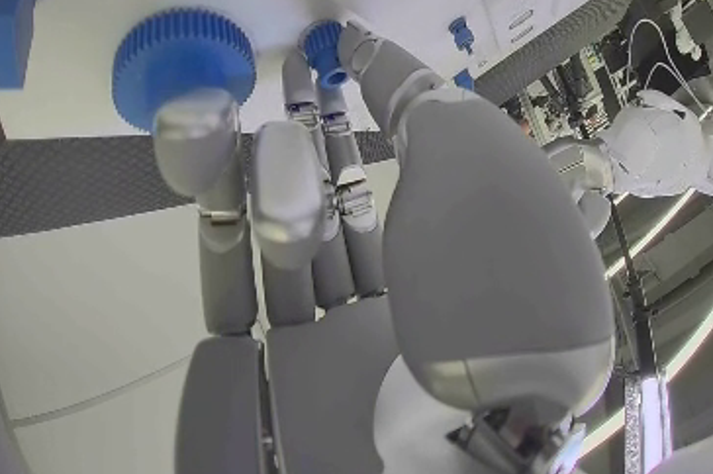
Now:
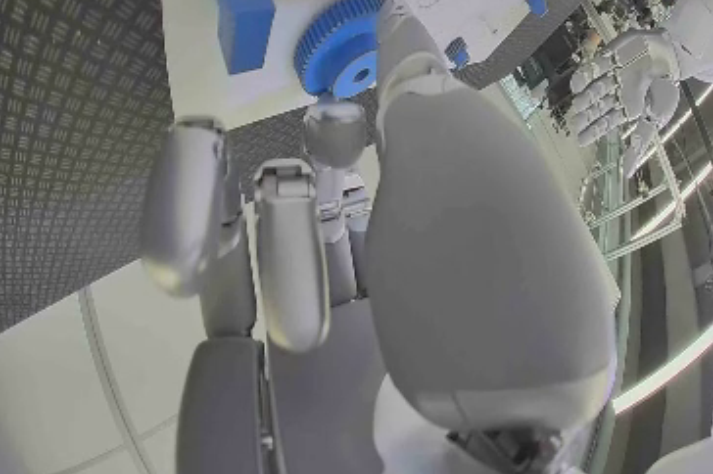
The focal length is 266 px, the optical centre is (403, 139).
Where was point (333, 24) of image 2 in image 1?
[148, 48]
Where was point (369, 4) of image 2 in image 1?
[202, 33]
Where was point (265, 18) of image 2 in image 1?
moved
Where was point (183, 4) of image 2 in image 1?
out of view
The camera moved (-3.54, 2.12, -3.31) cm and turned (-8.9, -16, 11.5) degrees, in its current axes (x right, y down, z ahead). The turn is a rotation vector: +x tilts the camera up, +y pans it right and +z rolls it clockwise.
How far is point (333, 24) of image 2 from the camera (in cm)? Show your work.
Same point in image 1: (148, 48)
Lens distortion: too large to triangulate
Depth by eye ≈ 10.9 cm
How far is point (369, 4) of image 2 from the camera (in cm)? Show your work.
Same point in image 1: (202, 33)
Lens distortion: too large to triangulate
Depth by eye ≈ 11.7 cm
